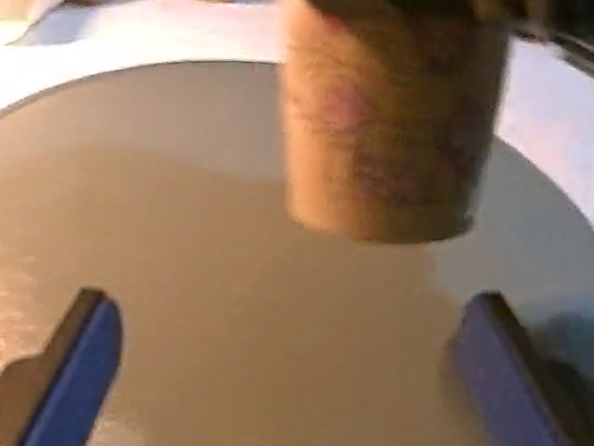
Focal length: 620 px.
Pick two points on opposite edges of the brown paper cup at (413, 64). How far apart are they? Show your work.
Actual size ≈ 5.6 cm
Edge pixels: (280, 74), (507, 58)
Size in pixels = √((507 - 280)² + (74 - 58)²) = 228 px
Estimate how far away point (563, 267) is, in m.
0.251
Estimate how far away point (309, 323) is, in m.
0.208
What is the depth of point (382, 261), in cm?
24.2
